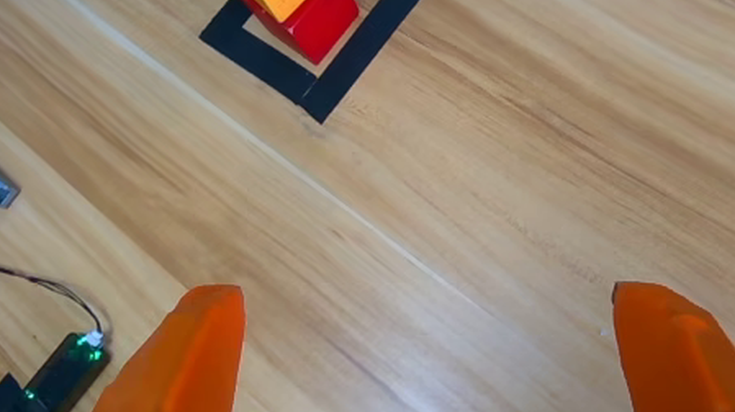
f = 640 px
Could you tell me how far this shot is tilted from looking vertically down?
around 22 degrees
